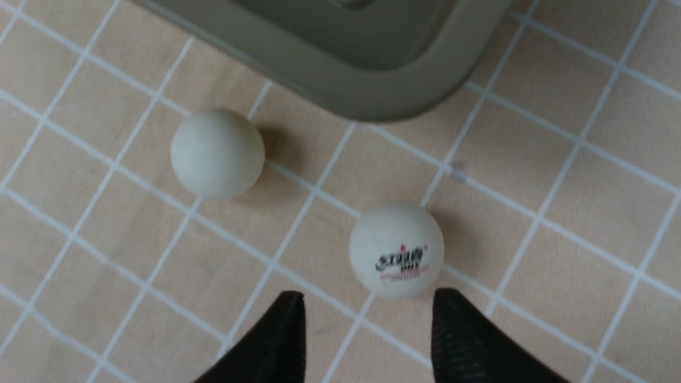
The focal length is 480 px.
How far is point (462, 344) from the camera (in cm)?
9.0
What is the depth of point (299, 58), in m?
0.146
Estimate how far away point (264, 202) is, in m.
0.233
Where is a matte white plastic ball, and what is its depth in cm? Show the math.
Position in the image: (218, 148)
Endpoints: (171, 153), (264, 153)
Size in pixels = 264 - 171 = 93 px
Physical size ≈ 3.9 cm
Depth = focal length × physical size / size in pixels = 480 × 3.9 / 93 = 20.1 cm
